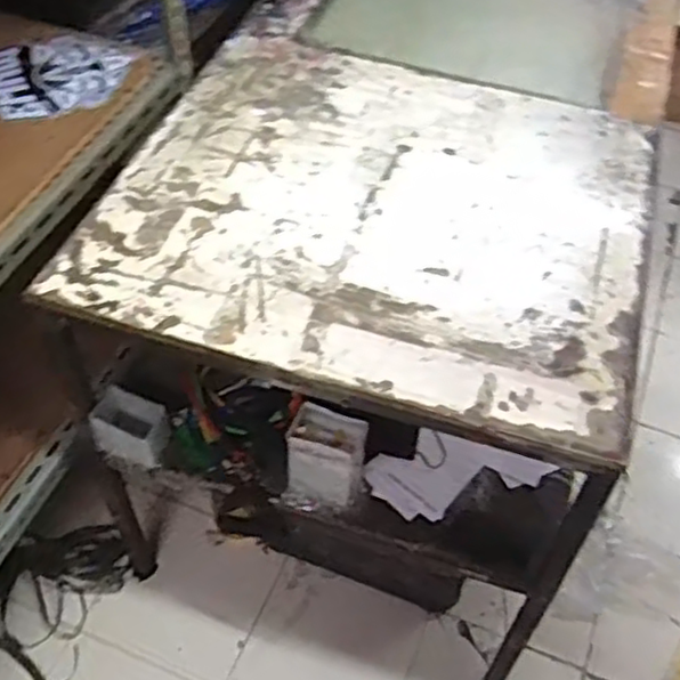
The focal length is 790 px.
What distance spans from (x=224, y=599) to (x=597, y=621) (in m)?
0.73

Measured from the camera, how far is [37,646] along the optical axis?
58.98 inches

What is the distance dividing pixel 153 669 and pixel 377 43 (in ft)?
4.10

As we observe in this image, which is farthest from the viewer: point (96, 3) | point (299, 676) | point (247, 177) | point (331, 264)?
point (299, 676)

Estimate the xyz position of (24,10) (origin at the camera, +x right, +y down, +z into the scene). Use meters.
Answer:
(-0.489, -0.512, 1.245)

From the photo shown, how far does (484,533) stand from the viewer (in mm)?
1159

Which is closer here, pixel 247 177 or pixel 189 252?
pixel 189 252

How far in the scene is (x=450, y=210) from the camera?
1078 millimetres

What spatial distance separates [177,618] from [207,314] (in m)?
0.84

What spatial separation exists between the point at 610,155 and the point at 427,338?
46.2cm

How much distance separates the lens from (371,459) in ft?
3.92

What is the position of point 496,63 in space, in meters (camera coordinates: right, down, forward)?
(0.288, -0.505, 1.432)

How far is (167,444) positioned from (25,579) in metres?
0.54

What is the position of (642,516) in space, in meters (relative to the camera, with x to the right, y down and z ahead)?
(0.647, 0.375, 1.667)

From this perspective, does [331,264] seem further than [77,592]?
No

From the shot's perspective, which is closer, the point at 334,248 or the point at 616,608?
the point at 334,248

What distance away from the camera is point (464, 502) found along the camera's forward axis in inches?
45.88

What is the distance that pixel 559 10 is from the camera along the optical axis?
4.652 ft

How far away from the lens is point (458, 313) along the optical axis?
0.96 m

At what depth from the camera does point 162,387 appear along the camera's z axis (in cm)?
123.6

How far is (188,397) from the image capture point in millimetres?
1204

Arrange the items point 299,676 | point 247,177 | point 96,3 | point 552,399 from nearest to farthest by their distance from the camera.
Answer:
point 552,399 < point 247,177 < point 96,3 < point 299,676

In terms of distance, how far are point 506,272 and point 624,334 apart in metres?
0.16
